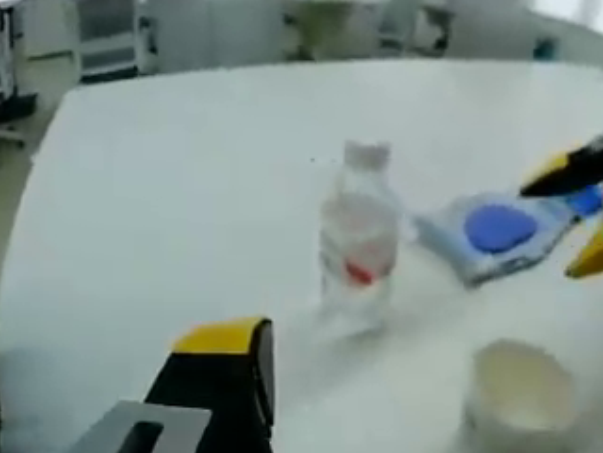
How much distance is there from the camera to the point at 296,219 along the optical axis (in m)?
0.492

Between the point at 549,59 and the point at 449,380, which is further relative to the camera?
the point at 549,59

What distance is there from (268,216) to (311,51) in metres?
3.778

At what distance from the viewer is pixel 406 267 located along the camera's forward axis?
42.1cm

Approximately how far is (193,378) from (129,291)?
33.8cm

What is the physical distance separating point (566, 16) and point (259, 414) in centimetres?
300.7

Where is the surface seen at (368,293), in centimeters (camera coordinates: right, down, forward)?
(5.2, 5.4, 32.0)

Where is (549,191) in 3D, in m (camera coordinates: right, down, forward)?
(0.190, -0.023, 0.266)

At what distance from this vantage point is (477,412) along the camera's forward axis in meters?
0.217

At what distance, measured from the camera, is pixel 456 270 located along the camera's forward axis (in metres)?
0.409

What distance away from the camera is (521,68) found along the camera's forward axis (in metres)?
1.274

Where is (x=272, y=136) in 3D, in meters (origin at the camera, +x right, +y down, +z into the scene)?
(-0.053, -0.149, 0.679)

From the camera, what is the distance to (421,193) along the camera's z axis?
541mm

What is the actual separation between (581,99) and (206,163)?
1133 millimetres

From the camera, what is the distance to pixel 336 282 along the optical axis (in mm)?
324

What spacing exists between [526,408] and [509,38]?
6.960 feet

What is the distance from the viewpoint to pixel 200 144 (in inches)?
25.60

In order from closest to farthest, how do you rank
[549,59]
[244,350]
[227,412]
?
[227,412], [244,350], [549,59]

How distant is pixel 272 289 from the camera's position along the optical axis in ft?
1.307

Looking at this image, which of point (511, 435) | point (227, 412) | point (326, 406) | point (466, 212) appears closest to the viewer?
point (227, 412)

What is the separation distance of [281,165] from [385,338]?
1.098 ft

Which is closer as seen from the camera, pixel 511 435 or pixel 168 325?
pixel 511 435
